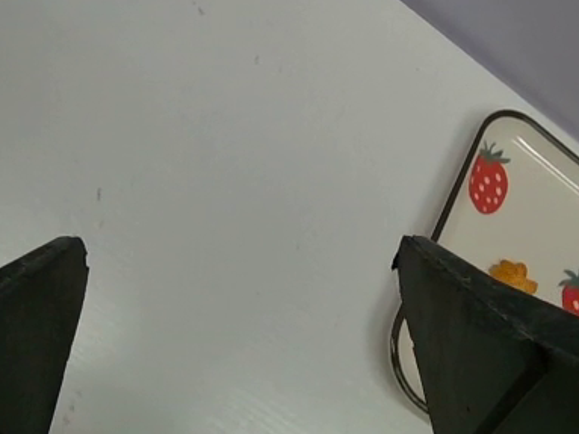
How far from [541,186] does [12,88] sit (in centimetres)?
42.1

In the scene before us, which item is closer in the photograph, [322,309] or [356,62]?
[322,309]

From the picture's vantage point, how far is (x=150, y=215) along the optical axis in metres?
0.376

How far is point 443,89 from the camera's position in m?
0.496

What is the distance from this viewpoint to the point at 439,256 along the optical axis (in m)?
0.125

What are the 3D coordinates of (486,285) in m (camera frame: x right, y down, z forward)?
(0.035, 0.012, 0.109)

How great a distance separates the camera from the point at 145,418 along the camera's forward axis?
1.143ft

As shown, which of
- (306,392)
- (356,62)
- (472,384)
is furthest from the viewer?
(356,62)

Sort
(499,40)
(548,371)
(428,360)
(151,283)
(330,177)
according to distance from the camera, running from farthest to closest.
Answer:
(499,40) → (330,177) → (151,283) → (428,360) → (548,371)

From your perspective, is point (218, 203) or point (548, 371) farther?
point (218, 203)

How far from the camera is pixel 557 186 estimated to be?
51.8 centimetres

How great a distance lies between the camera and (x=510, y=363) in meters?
0.088

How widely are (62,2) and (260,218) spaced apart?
7.81 inches

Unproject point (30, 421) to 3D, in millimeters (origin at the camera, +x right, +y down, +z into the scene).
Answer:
(-51, 40, 116)

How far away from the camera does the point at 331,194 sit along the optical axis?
431 mm

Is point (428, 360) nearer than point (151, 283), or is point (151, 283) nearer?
point (428, 360)

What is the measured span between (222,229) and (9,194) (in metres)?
0.133

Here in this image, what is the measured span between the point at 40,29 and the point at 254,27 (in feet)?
0.502

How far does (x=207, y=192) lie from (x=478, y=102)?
0.847 feet

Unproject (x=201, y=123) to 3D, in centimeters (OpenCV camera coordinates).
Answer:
(-6.1, -6.5, 40.4)

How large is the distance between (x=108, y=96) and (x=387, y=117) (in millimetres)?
215

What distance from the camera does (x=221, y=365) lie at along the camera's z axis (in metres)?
0.373

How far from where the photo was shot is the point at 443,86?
19.57 inches
